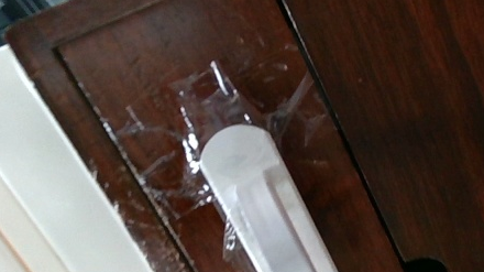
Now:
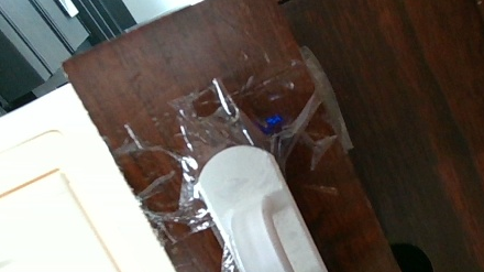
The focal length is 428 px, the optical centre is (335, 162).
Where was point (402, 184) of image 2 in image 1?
[424, 189]
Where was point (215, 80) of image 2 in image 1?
[213, 63]
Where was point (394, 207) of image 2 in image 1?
[415, 217]
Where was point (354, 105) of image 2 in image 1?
[369, 92]
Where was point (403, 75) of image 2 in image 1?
[427, 54]
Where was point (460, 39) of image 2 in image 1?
out of view
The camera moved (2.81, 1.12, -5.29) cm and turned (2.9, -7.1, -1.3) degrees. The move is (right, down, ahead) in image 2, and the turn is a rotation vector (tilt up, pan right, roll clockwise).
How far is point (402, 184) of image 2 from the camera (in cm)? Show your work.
In image 1: (424, 189)
Lens distortion: small
Corrected for the turn = (424, 189) rotated by (-2.9, 7.1, 1.3) degrees = (481, 215)
Disparity in x = 481 - 402 = 79 px
Pixels from centre = 481 - 335 = 146 px
Depth = (focal length * move right - pixels from centre * move ahead) / disparity = (428 * 2.81 - 146 * (-5.29)) / 79 = (1202.68 - (-772.34)) / 79 = 1975.02 / 79 = 25.0 cm
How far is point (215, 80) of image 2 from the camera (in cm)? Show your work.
In image 1: (213, 63)
Lens distortion: small
Corrected for the turn = (213, 63) rotated by (-2.9, 7.1, 1.3) degrees = (272, 86)
Disparity in x = 272 - 215 = 57 px
Pixels from centre = 272 - 335 = -63 px
Depth = (focal length * move right - pixels from centre * move ahead) / disparity = (428 * 2.81 - (-63) * (-5.29)) / 57 = (1202.68 - 333.27) / 57 = 869.41 / 57 = 15.3 cm
